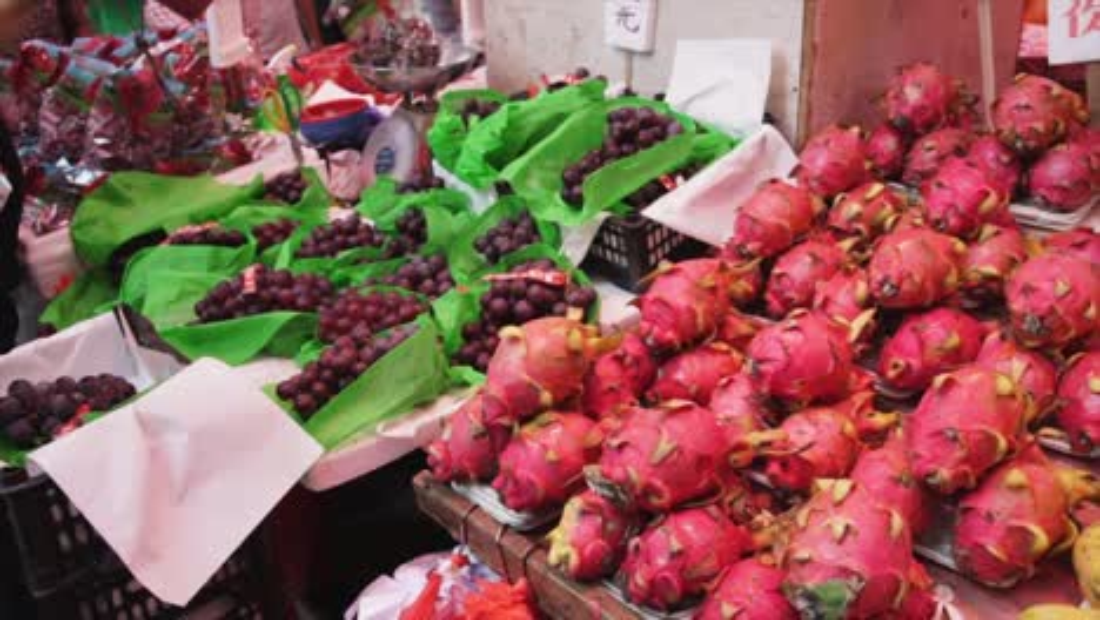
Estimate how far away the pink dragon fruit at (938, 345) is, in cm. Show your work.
Edges: (879, 381), (979, 319)
Real size ≈ 17.1 cm
Size in the image = √((979 − 879)² + (381 − 319)²) = 118 px
Focal length ≈ 960 px
Depth = focal length × real size / size in the image = 960 × 17.1 / 118 = 139.1 cm
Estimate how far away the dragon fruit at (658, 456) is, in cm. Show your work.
Edges: (585, 468), (727, 468)
Real size ≈ 16.8 cm
Size in the image = 727 − 585 = 142 px
Depth = focal length × real size / size in the image = 960 × 16.8 / 142 = 113.6 cm
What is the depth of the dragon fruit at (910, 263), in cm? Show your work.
Edges: (866, 267), (962, 267)
Real size ≈ 14.5 cm
Size in the image = 962 − 866 = 96 px
Depth = focal length × real size / size in the image = 960 × 14.5 / 96 = 145.0 cm
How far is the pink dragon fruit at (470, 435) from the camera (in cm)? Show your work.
Edges: (495, 398), (440, 479)
Real size ≈ 13.7 cm
Size in the image = √((495 − 440)² + (479 − 398)²) = 98 px
Depth = focal length × real size / size in the image = 960 × 13.7 / 98 = 134.2 cm
